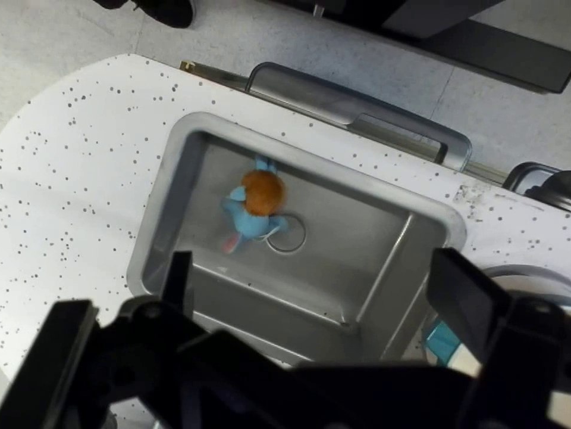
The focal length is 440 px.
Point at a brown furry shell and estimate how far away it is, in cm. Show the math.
Position in the image: (262, 182)
Opposite edges: (260, 170), (267, 215)
Size in the image = √((267 − 260)² + (215 − 170)²) = 46 px
True size ≈ 4.4 cm
Depth = focal length × true size / size in the image = 440 × 4.4 / 46 = 42.1 cm
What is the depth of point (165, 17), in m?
0.863
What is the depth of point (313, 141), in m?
0.351
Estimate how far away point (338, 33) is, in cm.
85.5
